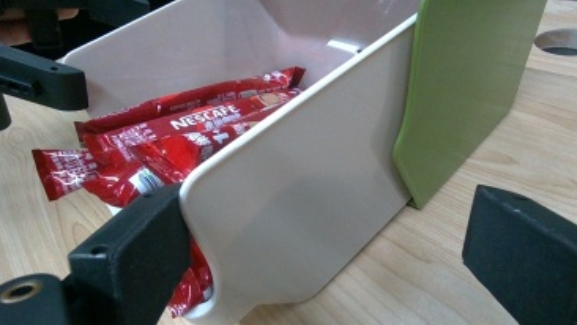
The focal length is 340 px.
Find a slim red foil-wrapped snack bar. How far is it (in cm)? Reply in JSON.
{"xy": [227, 90], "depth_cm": 20.5}
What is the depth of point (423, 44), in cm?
11.9
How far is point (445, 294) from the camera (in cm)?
16.8
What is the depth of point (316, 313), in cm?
17.4
